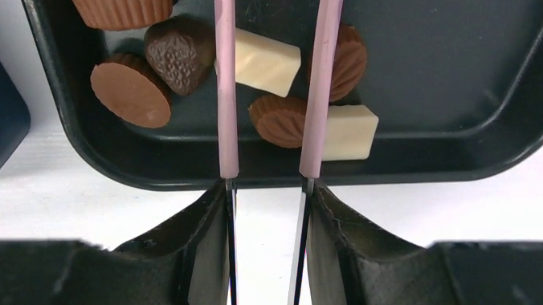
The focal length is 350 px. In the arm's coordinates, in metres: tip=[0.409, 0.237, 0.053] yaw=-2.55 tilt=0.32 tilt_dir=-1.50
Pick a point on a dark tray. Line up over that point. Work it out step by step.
Dark tray: pixel (483, 22)
Going straight down, the gripper lands at: (259, 140)
Error right in the image ≈ 0.111 m
Error up in the image ≈ 0.051 m
Image right, in the arm's axes = (cos(yaw), sin(yaw)) = (cos(-2.55), sin(-2.55)) = (-0.830, -0.558)
Image up, in the arm's axes = (-sin(yaw), cos(yaw)) = (0.558, -0.830)
Move = error right × image right + error up × image up = 0.111 × (-0.830, -0.558) + 0.051 × (0.558, -0.830) = (-0.064, -0.104) m
Target = tip + move = (0.409, 0.237) + (-0.064, -0.104) = (0.345, 0.133) m
Distance to move = √((-0.064)² + (-0.104)²) = 0.122 m
Already lined up (within 0.02 m)? 0.122 ≥ 0.02, so no
